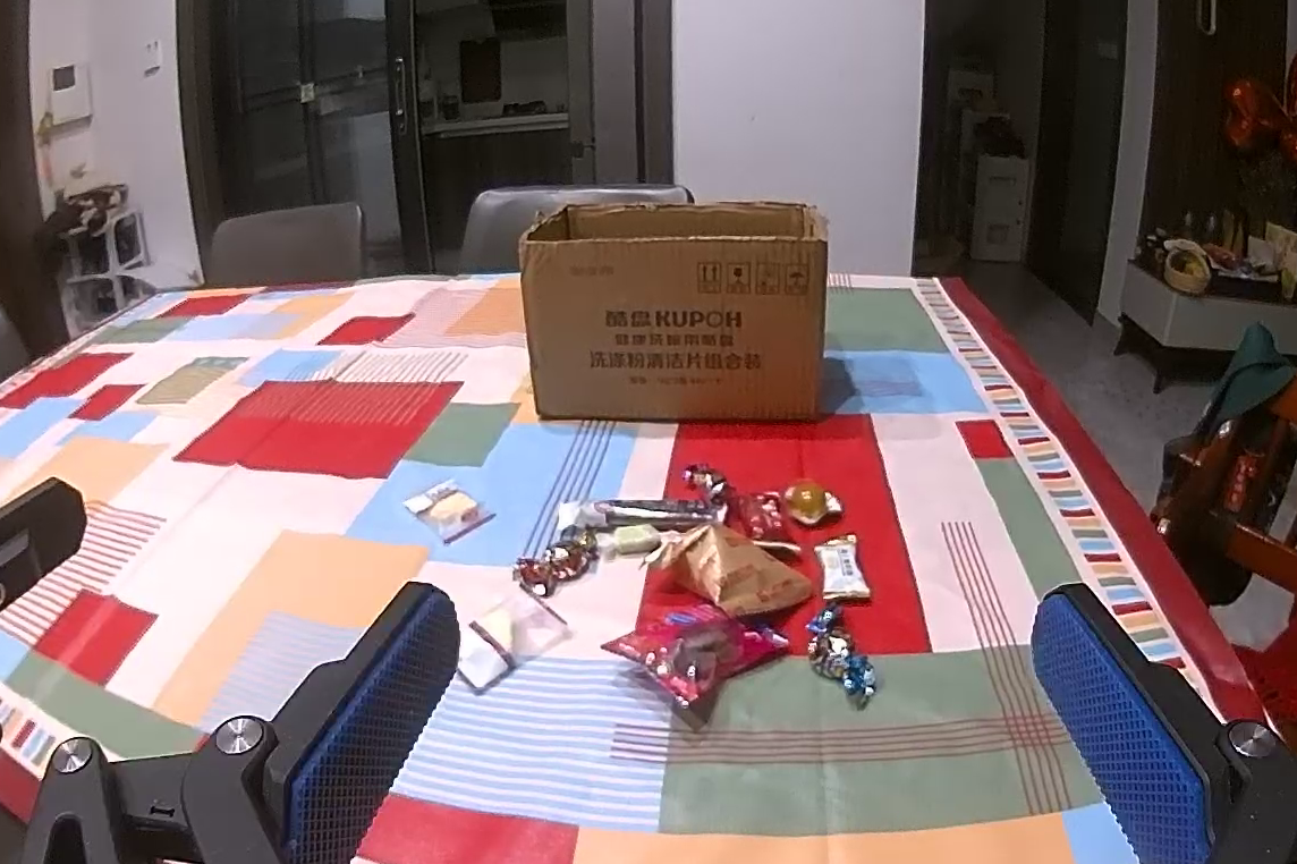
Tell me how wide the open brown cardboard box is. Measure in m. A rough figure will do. Approximately 0.23 meters
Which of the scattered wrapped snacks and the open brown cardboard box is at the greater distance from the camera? The open brown cardboard box
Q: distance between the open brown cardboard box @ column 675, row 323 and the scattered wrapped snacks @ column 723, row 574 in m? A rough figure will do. Approximately 0.23 meters
